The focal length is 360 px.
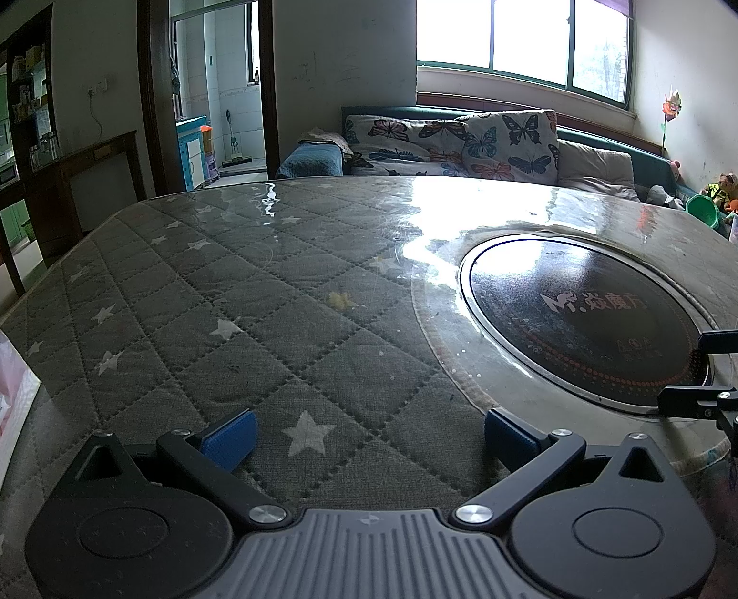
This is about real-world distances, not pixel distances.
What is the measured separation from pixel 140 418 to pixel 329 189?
1.289 ft

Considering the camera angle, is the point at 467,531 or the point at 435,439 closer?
the point at 467,531

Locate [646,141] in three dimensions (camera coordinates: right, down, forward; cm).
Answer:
(209.3, -126.2, 187.9)

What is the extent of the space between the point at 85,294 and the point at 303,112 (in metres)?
1.822

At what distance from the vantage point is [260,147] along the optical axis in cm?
380.6

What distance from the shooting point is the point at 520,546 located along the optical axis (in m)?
0.049

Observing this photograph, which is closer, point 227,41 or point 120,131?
point 120,131

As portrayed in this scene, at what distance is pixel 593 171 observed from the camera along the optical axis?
162.1cm

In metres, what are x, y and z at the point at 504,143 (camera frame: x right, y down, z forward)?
(0.688, -0.817, 1.611)

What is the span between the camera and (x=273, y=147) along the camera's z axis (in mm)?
1875

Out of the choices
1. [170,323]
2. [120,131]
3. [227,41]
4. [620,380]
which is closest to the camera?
[620,380]

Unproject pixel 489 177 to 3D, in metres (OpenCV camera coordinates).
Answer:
(0.601, -0.623, 1.645)

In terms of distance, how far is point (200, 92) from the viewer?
322.6 centimetres

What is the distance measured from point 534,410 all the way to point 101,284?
15.37 inches

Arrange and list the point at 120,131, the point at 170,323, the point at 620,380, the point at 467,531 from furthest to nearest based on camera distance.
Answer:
the point at 120,131 > the point at 170,323 > the point at 620,380 > the point at 467,531

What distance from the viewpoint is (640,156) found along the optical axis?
5.439 ft

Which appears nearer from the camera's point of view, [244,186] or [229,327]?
[229,327]

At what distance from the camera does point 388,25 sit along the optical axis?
1516 mm

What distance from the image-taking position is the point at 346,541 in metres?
0.055

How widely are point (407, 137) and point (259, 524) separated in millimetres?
1787

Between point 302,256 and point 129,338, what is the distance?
16.1cm

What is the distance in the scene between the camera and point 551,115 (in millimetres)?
1572

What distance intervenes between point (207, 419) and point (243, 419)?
0.057 m
